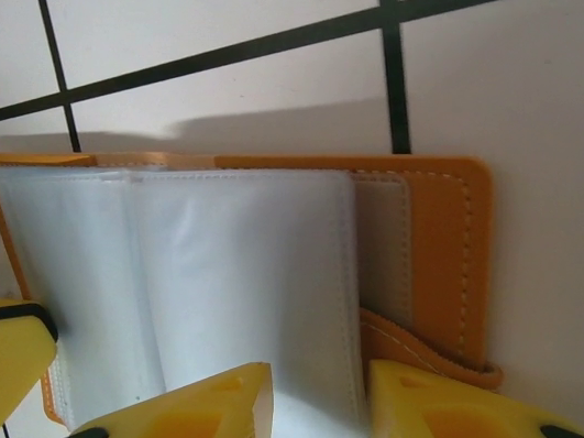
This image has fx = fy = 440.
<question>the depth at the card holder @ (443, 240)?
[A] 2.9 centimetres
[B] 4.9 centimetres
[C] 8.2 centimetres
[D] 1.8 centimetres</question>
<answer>C</answer>
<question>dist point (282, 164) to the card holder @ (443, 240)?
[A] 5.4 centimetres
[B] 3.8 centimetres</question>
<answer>B</answer>
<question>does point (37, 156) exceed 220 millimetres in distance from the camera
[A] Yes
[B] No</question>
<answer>B</answer>
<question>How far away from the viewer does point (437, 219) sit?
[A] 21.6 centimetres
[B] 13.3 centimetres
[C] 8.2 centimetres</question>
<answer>C</answer>
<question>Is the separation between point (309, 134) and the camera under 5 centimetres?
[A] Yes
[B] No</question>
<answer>B</answer>
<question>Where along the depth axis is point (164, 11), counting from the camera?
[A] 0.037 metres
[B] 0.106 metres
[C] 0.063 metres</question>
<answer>B</answer>
